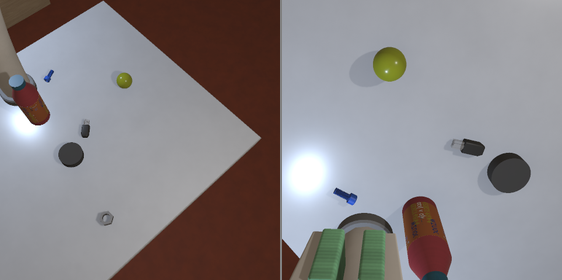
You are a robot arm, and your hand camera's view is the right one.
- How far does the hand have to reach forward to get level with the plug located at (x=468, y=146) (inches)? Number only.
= 12.2
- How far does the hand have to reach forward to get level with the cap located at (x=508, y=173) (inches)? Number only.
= 12.1
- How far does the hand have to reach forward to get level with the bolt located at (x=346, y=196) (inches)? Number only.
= 12.0
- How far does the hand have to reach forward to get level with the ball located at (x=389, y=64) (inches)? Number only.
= 10.9
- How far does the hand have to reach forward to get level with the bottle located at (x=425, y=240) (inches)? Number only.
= 8.9
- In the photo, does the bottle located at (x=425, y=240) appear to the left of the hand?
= No
